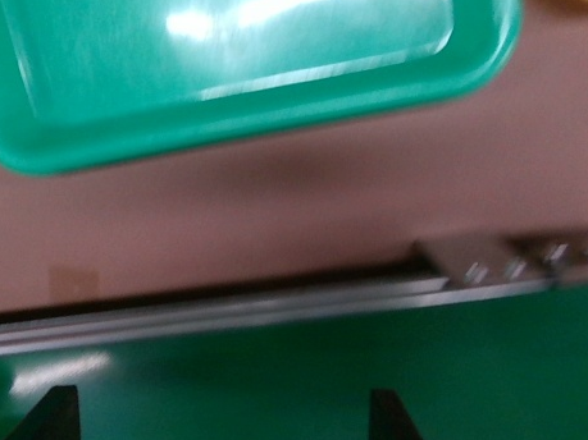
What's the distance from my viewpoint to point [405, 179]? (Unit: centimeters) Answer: Point [405, 179] sits about 25.4 centimeters away.
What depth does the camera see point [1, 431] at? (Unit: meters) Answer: Approximately 0.216 meters.
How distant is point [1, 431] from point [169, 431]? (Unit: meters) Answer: About 0.079 meters.
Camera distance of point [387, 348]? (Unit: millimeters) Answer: It's roughly 201 millimeters from the lens.
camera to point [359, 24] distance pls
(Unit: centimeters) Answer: Approximately 23.5 centimeters.
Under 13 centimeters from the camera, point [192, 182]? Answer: No.
